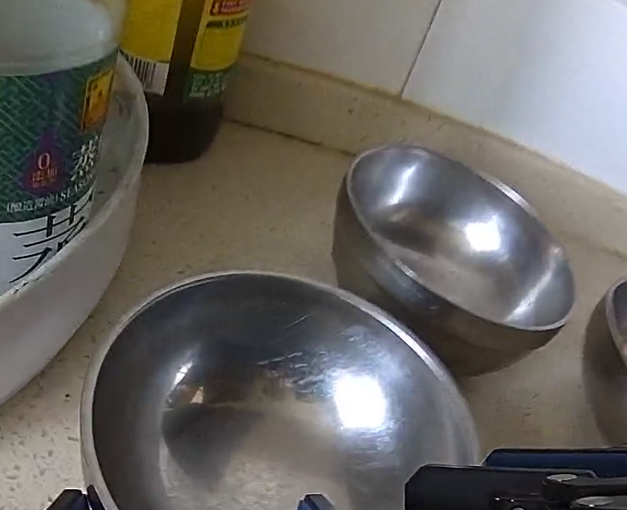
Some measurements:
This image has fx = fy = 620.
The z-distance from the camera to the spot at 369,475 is 18 cm.
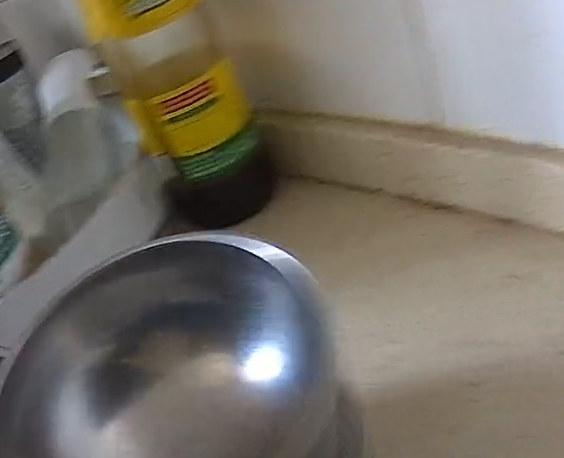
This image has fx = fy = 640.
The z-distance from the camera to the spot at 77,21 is 51 cm.
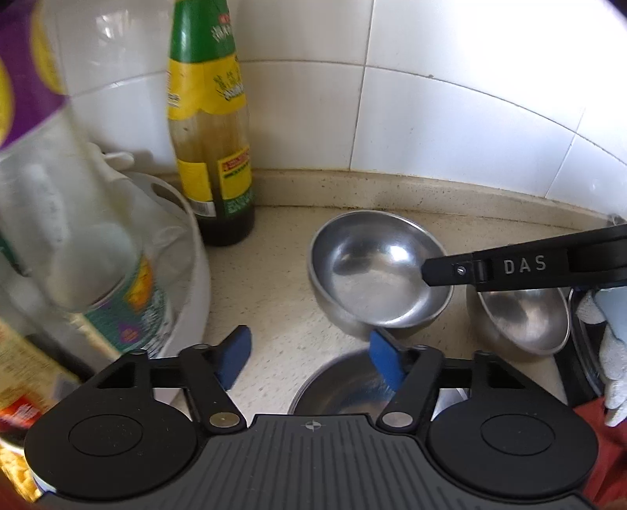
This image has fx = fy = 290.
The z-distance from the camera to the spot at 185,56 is 15 cm.
